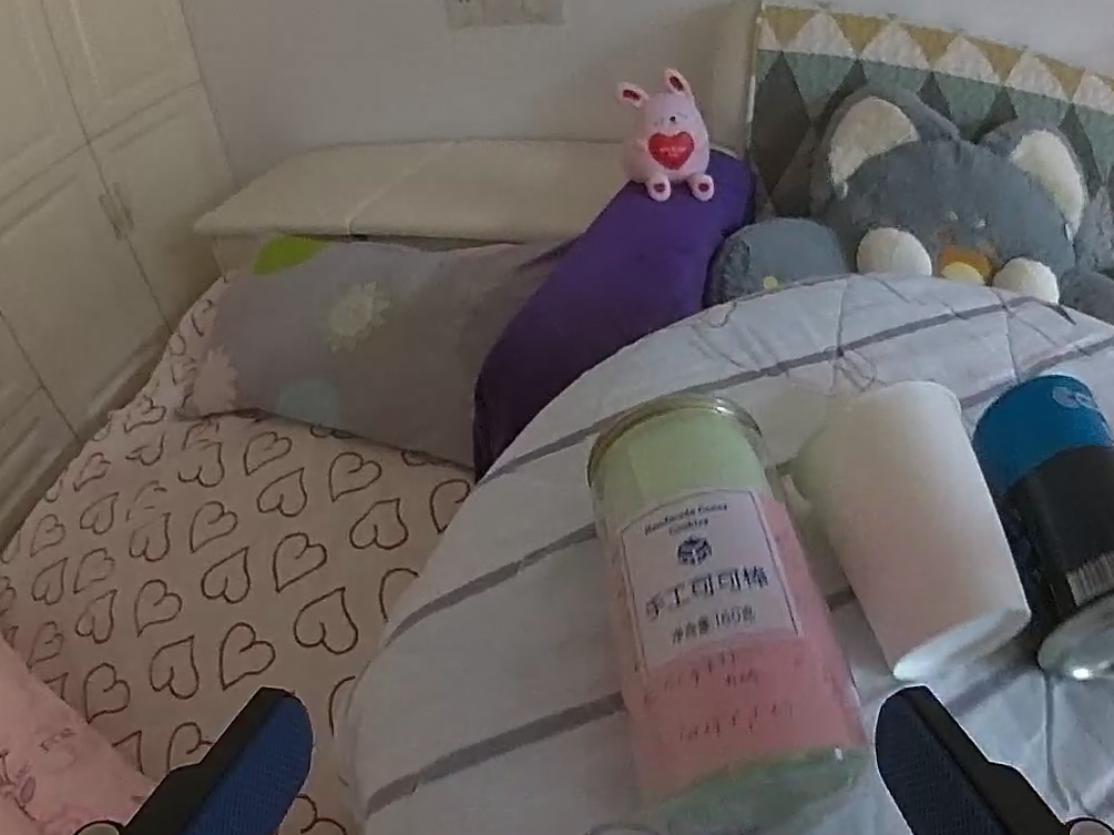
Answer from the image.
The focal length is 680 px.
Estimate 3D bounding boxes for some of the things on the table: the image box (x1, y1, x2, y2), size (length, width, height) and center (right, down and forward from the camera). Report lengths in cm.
1. clear plastic jar: [587, 395, 868, 832]; [12.5, 5.6, 6.1]; [4.5, 6.0, 19.8] cm
2. white cup: [791, 381, 1030, 683]; [8.3, 5.5, 6.4]; [11.5, 4.2, 20.4] cm

